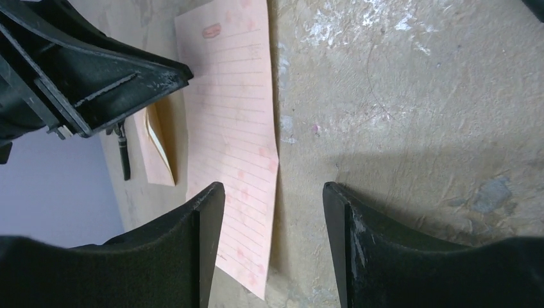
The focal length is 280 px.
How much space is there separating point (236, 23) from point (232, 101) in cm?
5.3

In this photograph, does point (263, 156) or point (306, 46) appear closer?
point (306, 46)

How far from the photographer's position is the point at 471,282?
4.3 cm

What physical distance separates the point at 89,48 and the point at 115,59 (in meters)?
0.016

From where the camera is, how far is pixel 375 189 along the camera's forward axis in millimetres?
131

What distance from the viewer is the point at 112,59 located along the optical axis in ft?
0.652

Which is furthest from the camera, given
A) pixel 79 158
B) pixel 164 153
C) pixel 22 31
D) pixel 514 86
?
pixel 79 158

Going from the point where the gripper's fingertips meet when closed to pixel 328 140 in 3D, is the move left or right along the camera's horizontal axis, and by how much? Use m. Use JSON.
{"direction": "right", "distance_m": 0.029}

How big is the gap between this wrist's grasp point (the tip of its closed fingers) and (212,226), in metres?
0.038

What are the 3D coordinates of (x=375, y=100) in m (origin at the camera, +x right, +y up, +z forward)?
(0.043, 0.025, 0.122)

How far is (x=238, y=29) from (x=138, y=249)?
16.2cm

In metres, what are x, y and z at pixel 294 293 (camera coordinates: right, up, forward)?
(0.012, -0.099, 0.203)

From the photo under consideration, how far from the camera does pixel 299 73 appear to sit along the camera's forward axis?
0.152 m

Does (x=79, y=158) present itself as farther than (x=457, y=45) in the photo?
Yes

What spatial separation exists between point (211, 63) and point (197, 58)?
0.93 inches

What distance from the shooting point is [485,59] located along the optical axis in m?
0.089

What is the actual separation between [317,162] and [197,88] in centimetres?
14.6

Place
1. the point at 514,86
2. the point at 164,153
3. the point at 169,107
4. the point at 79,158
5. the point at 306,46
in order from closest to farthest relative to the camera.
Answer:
the point at 514,86 < the point at 306,46 < the point at 169,107 < the point at 164,153 < the point at 79,158

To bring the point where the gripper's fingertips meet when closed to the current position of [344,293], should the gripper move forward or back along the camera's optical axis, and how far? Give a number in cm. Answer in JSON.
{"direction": "back", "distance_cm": 4.1}

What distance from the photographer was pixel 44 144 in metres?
0.709

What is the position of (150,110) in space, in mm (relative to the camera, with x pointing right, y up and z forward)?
(-153, 57, 336)

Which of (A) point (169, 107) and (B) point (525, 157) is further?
(A) point (169, 107)

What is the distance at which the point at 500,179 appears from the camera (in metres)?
0.093

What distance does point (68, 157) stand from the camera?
739mm

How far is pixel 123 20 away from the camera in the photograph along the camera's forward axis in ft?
1.210

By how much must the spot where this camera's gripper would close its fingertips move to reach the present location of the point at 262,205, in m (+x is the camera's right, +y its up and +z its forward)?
(-0.009, -0.009, 0.061)

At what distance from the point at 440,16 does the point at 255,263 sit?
208 millimetres
